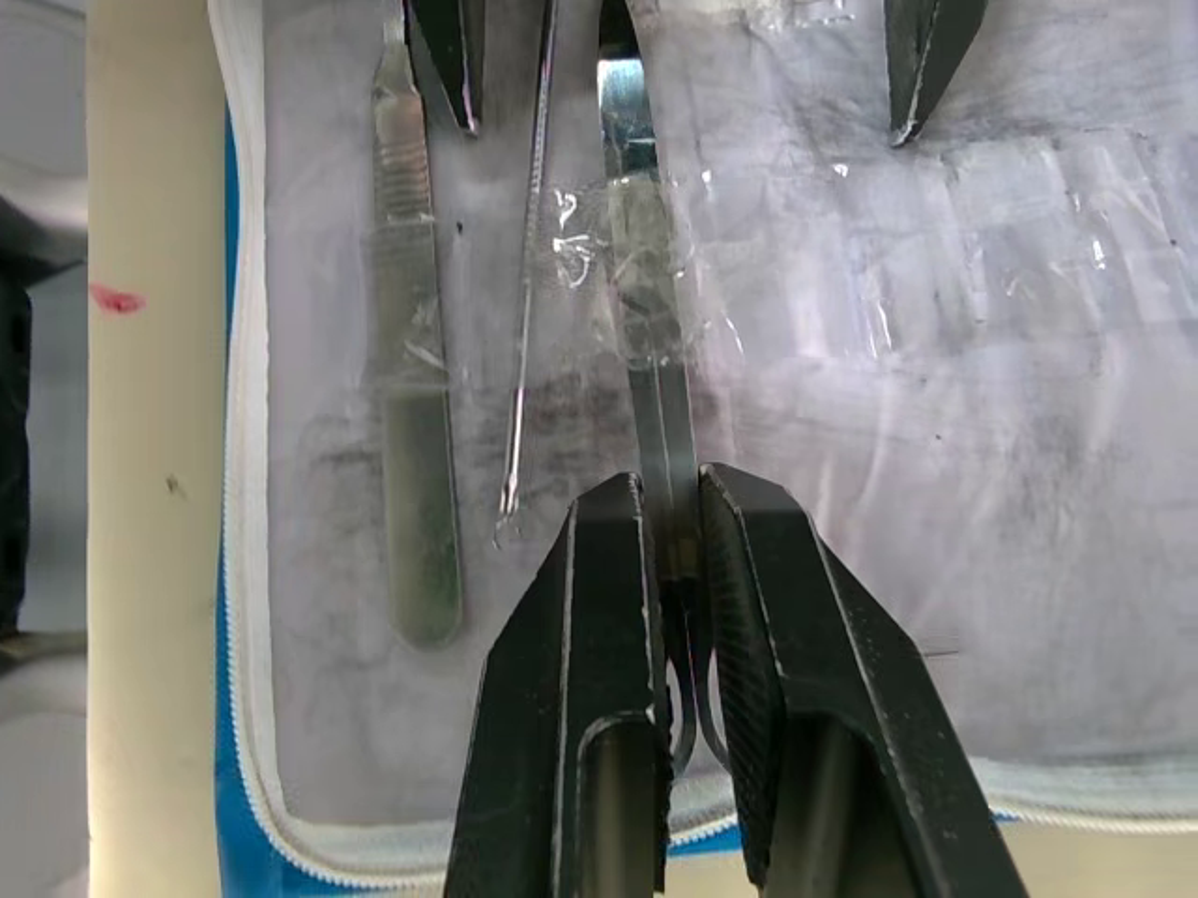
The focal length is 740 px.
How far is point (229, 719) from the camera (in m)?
0.112
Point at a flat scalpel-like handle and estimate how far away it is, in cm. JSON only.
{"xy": [416, 375], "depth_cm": 11.6}
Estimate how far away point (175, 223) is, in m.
0.125
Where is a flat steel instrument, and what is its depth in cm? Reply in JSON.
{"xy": [639, 279], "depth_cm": 11.7}
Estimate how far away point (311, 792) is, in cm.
10.6
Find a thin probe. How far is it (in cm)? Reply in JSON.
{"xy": [530, 244], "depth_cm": 11.9}
